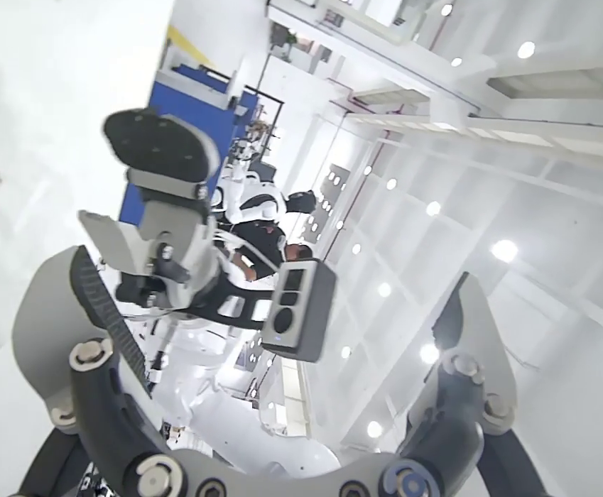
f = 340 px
Next: depth of the point at (373, 37) minus depth of the point at (18, 46). Roughly is fine. -> 686 centimetres.
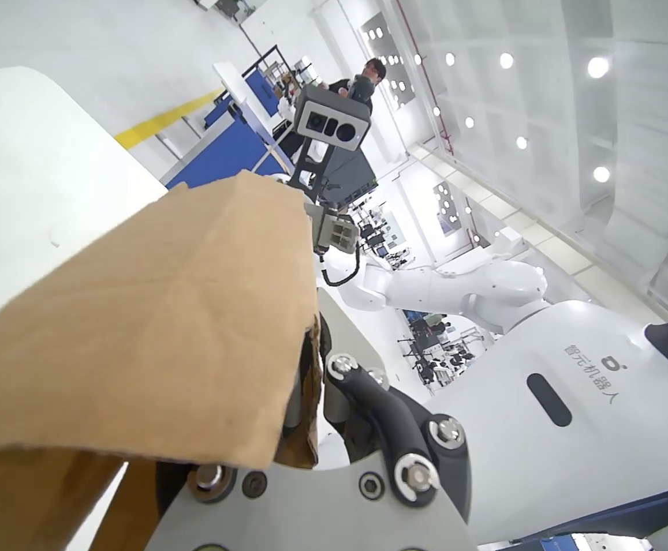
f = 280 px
Next: depth of the point at (233, 172) minus depth of the point at (43, 94). Roughly is fine. -> 68 centimetres.
